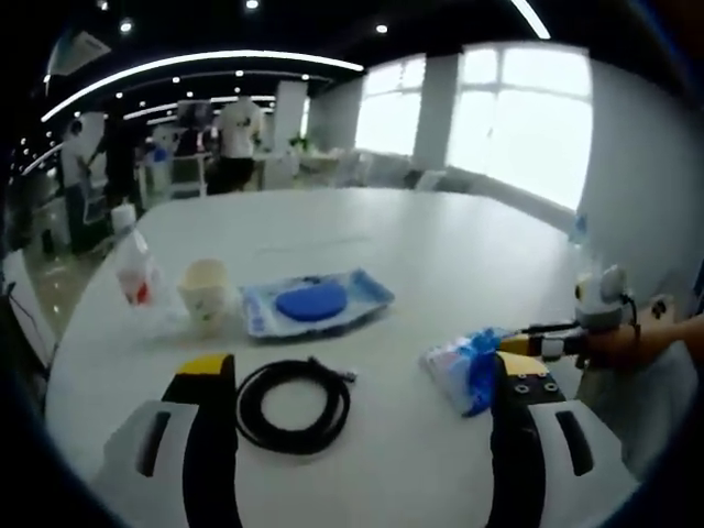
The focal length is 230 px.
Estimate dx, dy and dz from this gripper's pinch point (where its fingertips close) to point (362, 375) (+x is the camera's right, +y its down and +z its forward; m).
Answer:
(0.003, 0.082, 0.117)

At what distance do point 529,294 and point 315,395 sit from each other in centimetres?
49.5

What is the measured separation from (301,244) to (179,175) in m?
2.317

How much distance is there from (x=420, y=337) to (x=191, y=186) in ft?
8.425

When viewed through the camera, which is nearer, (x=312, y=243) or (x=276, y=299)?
(x=276, y=299)

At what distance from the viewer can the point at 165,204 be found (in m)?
0.729

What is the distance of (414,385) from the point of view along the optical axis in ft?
0.763

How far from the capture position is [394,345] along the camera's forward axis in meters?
0.288

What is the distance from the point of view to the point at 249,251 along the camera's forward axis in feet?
1.513

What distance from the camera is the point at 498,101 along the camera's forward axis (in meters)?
1.824

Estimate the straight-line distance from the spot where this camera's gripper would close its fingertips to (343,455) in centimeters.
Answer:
12.9

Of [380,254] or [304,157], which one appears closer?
[380,254]

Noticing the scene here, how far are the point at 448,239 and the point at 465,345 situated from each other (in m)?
0.459

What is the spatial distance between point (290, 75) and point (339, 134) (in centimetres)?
191.5

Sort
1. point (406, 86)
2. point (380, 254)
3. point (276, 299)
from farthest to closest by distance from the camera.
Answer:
point (406, 86), point (380, 254), point (276, 299)

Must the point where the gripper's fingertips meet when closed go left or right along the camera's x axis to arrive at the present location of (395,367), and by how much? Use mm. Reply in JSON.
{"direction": "right", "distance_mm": 43}

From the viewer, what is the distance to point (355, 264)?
1.535ft

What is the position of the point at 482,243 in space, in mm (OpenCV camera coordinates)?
(391, -48, 688)

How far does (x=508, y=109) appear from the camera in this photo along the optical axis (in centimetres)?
175.5

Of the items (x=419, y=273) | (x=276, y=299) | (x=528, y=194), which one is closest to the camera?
(x=276, y=299)

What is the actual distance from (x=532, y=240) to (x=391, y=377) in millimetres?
979

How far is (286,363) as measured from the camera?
0.222 m

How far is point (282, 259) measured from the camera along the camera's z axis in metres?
0.452

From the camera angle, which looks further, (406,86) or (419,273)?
(406,86)

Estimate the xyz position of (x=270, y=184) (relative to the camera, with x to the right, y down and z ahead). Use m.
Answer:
(-1.208, -0.979, 2.815)

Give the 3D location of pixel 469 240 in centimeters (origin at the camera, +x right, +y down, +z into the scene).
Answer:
(34.4, -5.8, 69.4)

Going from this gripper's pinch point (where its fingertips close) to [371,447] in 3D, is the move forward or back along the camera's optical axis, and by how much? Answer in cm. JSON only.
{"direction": "forward", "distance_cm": 3.9}
